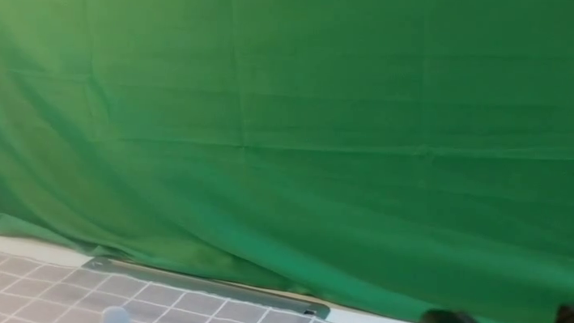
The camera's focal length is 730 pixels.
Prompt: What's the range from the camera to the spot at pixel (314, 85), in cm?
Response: 74.5

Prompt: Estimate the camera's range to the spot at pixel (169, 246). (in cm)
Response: 85.7

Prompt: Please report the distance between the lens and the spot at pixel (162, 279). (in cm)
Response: 84.0

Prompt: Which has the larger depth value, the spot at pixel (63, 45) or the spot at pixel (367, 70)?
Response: spot at pixel (63, 45)

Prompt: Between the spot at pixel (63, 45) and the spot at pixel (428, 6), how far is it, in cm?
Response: 41.9

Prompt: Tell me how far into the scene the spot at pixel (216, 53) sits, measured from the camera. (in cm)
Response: 77.5

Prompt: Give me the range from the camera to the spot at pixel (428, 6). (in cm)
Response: 68.6

